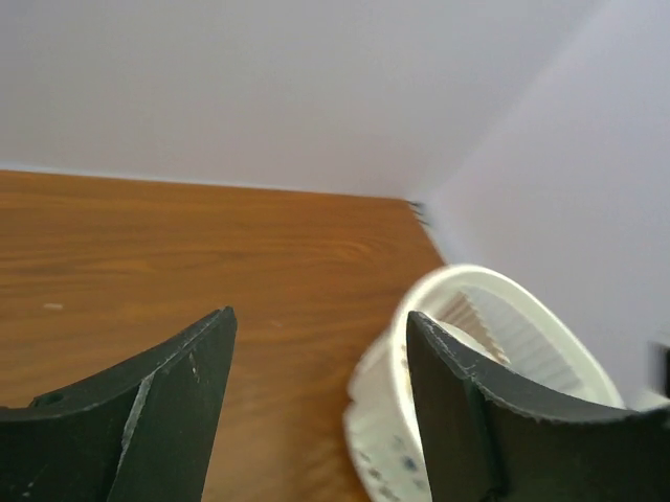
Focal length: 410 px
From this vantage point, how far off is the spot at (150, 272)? Roughly 53.3 centimetres.
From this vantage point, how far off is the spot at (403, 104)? Roughly 71.5 centimetres.
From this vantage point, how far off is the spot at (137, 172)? Roughly 61.1 centimetres.
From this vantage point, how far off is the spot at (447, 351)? Roughly 10.3 centimetres.
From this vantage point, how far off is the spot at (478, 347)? Roughly 72.7 centimetres.
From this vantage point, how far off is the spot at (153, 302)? Roughly 51.0 centimetres.
